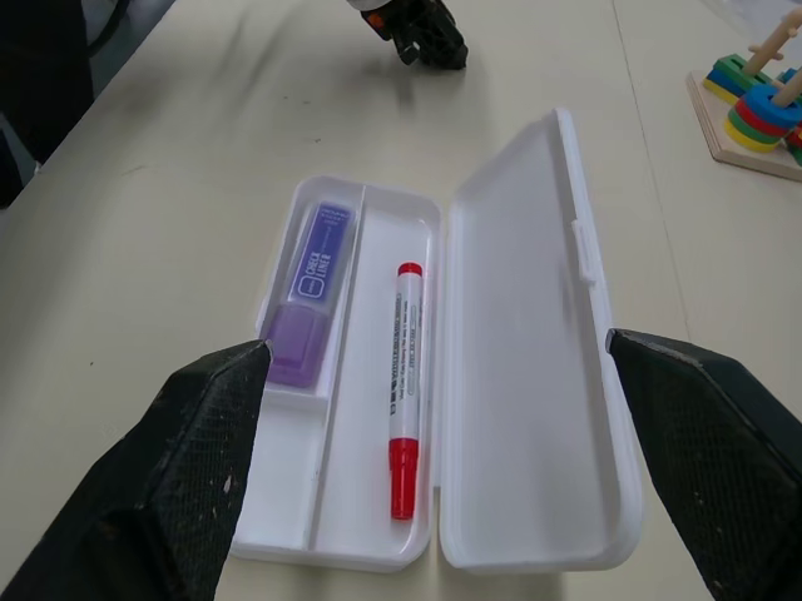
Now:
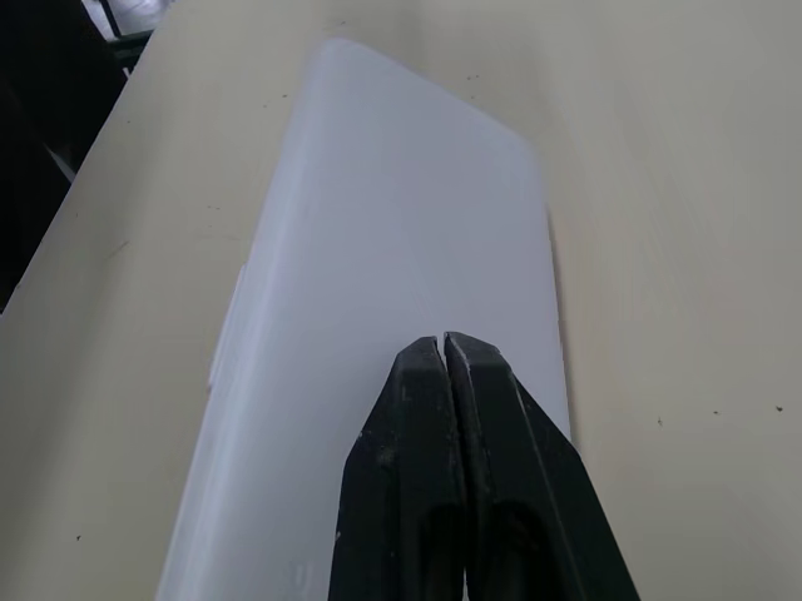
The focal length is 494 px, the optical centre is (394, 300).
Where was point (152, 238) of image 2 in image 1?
[169, 192]
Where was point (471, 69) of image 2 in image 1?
[415, 136]
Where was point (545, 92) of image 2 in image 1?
[460, 167]
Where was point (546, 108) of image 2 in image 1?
[459, 178]
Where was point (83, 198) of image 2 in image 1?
[103, 143]
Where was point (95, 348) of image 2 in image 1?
[124, 263]
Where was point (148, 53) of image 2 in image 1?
[159, 34]
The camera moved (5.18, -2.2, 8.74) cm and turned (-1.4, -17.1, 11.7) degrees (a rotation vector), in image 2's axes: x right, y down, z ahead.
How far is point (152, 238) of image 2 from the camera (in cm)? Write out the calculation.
Match in image 1: (169, 192)
Lens distortion: small
Corrected for the turn = (169, 192) rotated by (1.4, 17.1, -11.7) degrees = (312, 219)
Shift in x = 312 - 152 = 160 px
Pixels from centre = 312 - 394 = -82 px
Depth = (focal length × move right - pixels from centre × move ahead) / shift = (494 × 5.18 - (-82) × 8.74) / 160 = (2558.92 - (-716.68)) / 160 = 3275.6 / 160 = 20.5 cm
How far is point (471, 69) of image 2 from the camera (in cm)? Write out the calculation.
Match in image 1: (415, 136)
Lens distortion: small
Corrected for the turn = (415, 136) rotated by (1.4, 17.1, -11.7) degrees = (531, 98)
Shift in x = 531 - 471 = 60 px
Pixels from centre = 531 - 394 = 137 px
Depth = (focal length × move right - pixels from centre × move ahead) / shift = (494 × 5.18 - 137 × 8.74) / 60 = (2558.92 - 1197.38) / 60 = 1361.54 / 60 = 22.7 cm
